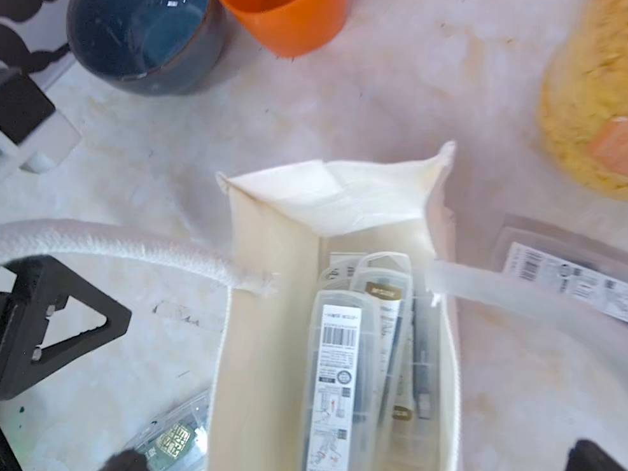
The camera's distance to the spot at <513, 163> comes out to 33.4 cm.
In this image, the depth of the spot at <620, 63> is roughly 21.6 cm.
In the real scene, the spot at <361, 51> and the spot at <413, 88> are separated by 6.2 cm, point to point.
